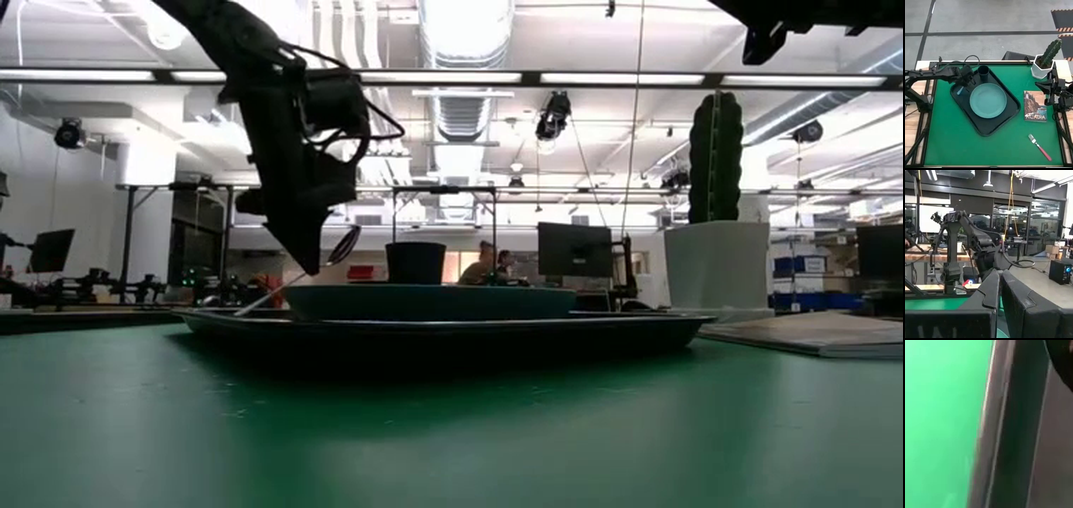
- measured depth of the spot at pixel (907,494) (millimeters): 209
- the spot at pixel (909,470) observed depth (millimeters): 209
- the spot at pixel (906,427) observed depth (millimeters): 211
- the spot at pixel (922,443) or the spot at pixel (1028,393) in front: spot at pixel (1028,393)
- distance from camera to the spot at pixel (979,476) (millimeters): 178
